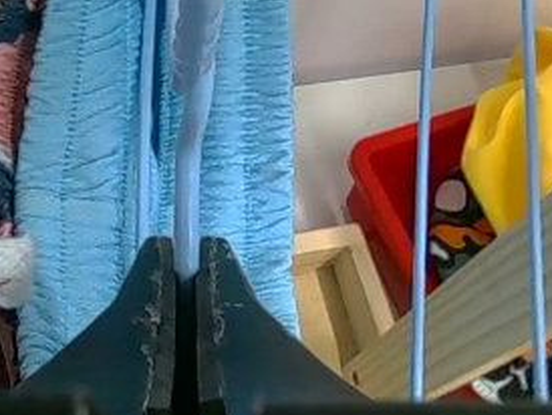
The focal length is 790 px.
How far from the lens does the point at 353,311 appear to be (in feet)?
1.936

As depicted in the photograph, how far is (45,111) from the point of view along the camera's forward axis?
0.164 m

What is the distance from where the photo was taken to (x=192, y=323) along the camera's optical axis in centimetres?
10.2

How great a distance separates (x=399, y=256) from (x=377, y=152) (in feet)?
0.278

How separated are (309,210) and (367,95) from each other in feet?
0.434

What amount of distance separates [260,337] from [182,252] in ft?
0.128

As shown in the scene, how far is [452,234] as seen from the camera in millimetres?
573

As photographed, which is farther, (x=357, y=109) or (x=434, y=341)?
(x=357, y=109)

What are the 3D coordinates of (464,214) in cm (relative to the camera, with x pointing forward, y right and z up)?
(59.0, 13.7, -0.4)

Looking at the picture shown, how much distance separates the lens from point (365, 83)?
0.714 meters

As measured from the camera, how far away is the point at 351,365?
0.581 m

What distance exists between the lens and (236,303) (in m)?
0.108

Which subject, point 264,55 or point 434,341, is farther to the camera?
point 434,341

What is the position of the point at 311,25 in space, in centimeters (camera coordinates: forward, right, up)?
(62.7, 2.8, 14.7)

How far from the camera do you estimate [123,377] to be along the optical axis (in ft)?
0.267

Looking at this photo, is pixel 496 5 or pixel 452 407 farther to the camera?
pixel 496 5

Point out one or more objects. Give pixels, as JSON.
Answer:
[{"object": "light blue shorts", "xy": [81, 77]}]
